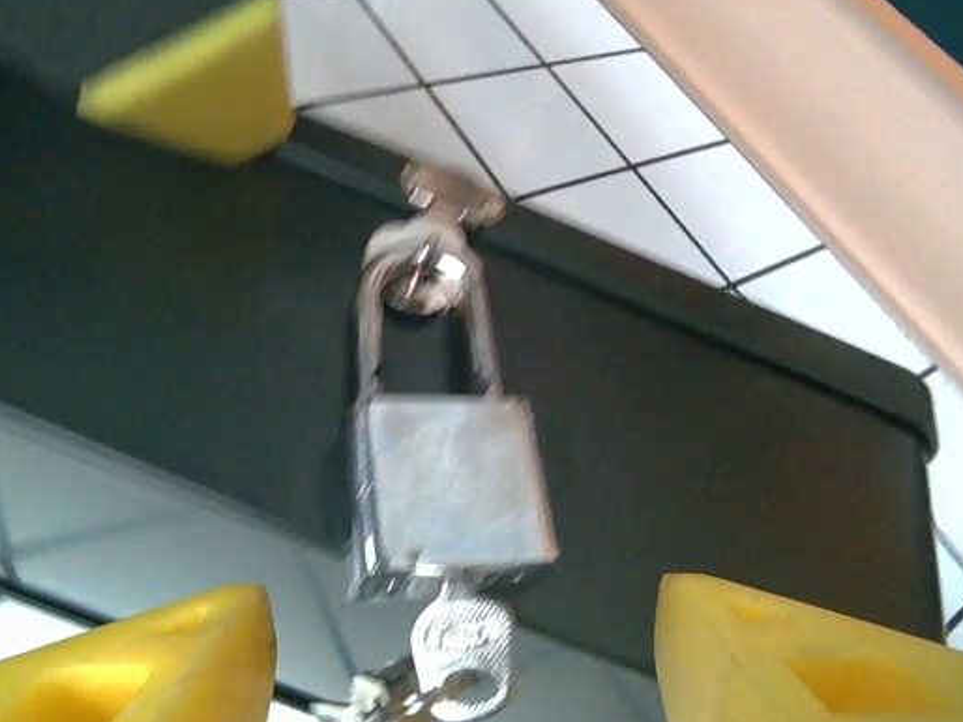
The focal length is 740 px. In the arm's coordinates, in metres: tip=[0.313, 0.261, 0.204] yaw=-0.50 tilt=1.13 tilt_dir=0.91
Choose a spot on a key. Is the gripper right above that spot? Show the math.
Key: at (465, 642)
Where the gripper would land: (433, 644)
Gap right in the picture ≈ 0.005 m
Gap up in the picture ≈ 0.001 m
Picture right, in the arm's axes = (cos(yaw), sin(yaw)) = (cos(-0.50), sin(-0.50)) = (0.878, -0.479)
Picture up, in the arm's axes = (-sin(yaw), cos(yaw)) = (0.479, 0.878)
Move = gap right · picture right + gap up · picture up = 0.005 · (0.878, -0.479) + 0.001 · (0.479, 0.878) = (0.005, -0.002) m
Goal = tip + move = (0.313, 0.261) + (0.005, -0.002) = (0.318, 0.259) m
Distance to move = √(0.005² + (-0.002)²) = 0.005 m
Lined up (within 0.02 m)? 0.005 < 0.02, so yes
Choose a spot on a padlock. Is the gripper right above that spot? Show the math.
Padlock: at (446, 484)
Where the gripper would land: (433, 644)
Gap right in the picture ≈ 0.000 m
Gap up in the picture ≈ 0.019 m
Picture right, in the arm's axes = (cos(yaw), sin(yaw)) = (cos(-0.50), sin(-0.50)) = (0.878, -0.479)
Picture up, in the arm's axes = (-sin(yaw), cos(yaw)) = (0.479, 0.878)
Move = gap right · picture right + gap up · picture up = 0.000 · (0.878, -0.479) + 0.019 · (0.479, 0.878) = (0.009, 0.017) m
Goal = tip + move = (0.313, 0.261) + (0.009, 0.017) = (0.322, 0.278) m
Distance to move = √(0.009² + 0.017²) = 0.019 m
Lined up (within 0.02 m)? 0.019 < 0.02, so yes
